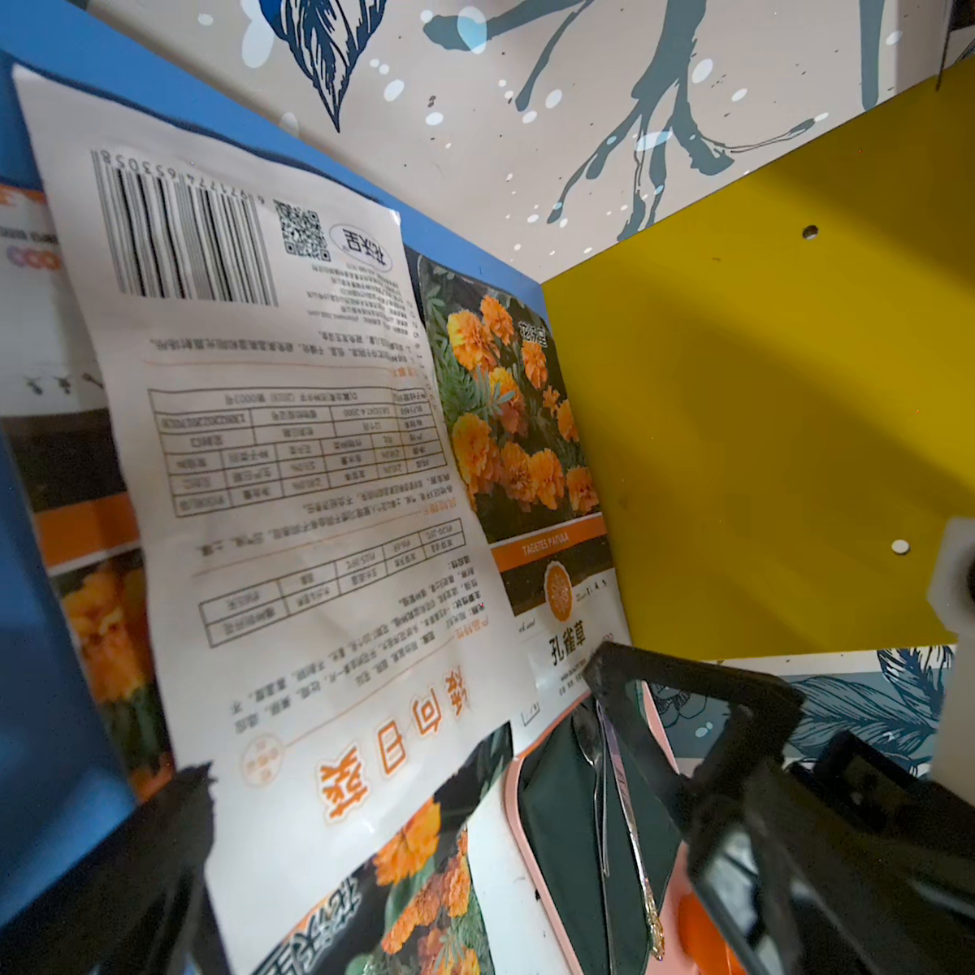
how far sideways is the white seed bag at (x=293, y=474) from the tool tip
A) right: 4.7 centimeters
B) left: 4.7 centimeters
B
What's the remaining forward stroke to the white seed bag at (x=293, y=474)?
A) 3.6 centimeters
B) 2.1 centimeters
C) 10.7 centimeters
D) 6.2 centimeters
D
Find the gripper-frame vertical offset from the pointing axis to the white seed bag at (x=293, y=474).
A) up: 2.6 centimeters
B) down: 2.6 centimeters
A
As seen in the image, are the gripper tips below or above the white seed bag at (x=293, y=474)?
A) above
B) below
B
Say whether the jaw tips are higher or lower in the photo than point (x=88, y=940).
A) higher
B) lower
A
